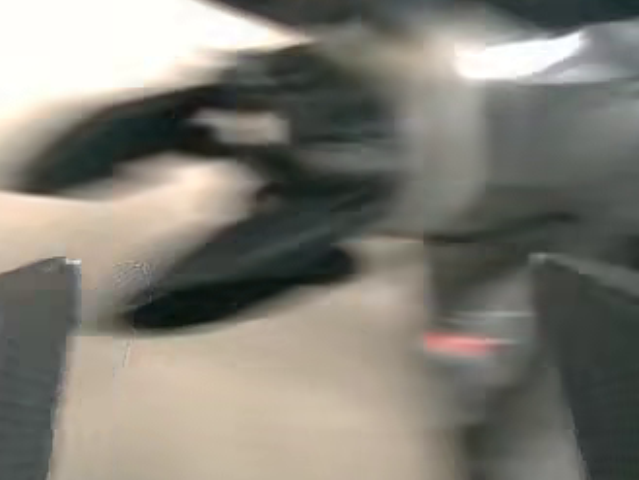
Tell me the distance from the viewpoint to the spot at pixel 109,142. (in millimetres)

233 millimetres

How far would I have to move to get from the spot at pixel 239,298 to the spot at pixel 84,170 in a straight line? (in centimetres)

7.6 centimetres

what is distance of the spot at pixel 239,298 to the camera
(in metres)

0.190 metres

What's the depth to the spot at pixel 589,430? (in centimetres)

9.3 centimetres

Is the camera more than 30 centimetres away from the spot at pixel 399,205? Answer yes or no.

no

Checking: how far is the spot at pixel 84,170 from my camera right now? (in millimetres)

231 millimetres

